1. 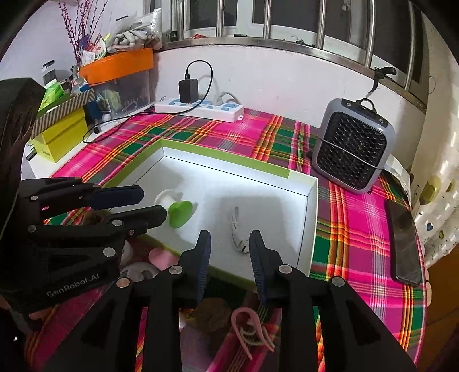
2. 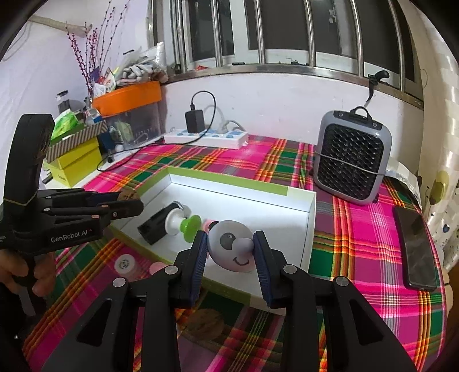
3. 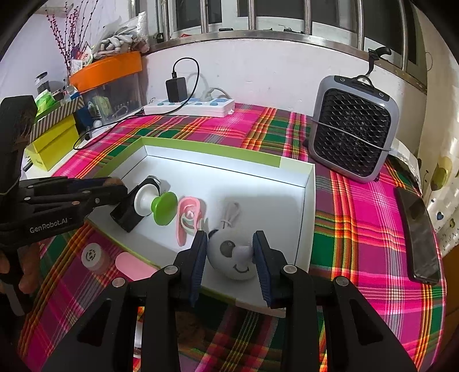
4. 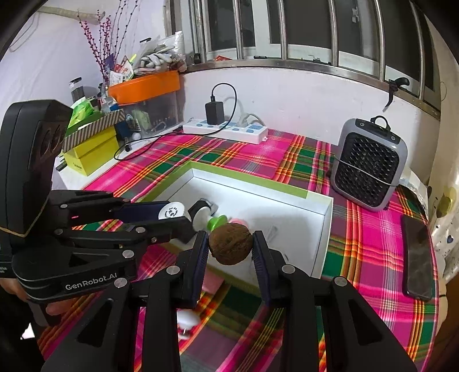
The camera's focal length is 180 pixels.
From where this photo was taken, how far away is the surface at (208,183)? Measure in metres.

0.31 m.

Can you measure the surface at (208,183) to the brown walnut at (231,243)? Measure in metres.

0.21 m.

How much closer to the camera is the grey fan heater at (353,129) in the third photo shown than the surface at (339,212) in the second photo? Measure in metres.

0.05 m.

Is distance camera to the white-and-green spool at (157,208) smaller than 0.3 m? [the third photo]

Yep.

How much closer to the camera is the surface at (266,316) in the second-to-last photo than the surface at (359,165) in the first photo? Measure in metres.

0.10 m.

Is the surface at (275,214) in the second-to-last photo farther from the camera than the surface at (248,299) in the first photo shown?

Yep.

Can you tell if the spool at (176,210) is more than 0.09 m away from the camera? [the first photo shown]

Yep.

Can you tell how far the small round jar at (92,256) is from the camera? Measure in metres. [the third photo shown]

0.12 m.

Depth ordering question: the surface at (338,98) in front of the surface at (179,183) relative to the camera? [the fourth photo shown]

Nope.

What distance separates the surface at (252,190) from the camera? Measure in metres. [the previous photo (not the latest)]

0.19 m.

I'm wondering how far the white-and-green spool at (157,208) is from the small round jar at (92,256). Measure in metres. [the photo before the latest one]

0.08 m.

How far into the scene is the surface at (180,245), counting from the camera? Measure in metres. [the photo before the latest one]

0.14 m.

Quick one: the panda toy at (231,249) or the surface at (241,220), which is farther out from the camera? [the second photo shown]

The surface at (241,220).

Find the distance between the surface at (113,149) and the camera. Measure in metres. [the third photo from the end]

0.53 m.

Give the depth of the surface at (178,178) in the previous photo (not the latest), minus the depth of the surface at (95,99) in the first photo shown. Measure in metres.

-0.21 m.

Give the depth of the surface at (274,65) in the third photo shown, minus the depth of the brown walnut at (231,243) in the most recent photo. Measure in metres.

0.24 m.

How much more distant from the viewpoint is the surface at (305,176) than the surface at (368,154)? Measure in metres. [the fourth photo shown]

0.12 m.

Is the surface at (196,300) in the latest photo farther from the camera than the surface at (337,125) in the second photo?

Nope.

